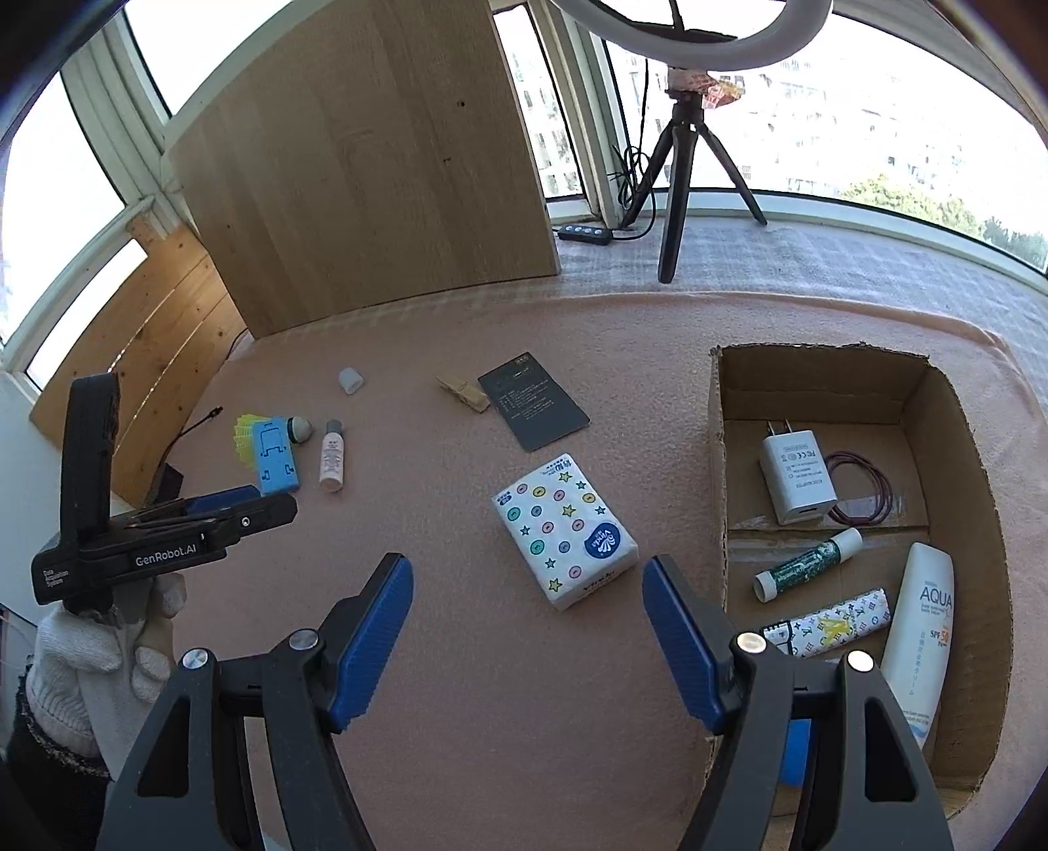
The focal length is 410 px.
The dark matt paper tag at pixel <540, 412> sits 0.298 metres from the camera.
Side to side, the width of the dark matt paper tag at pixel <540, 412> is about 0.049 metres.
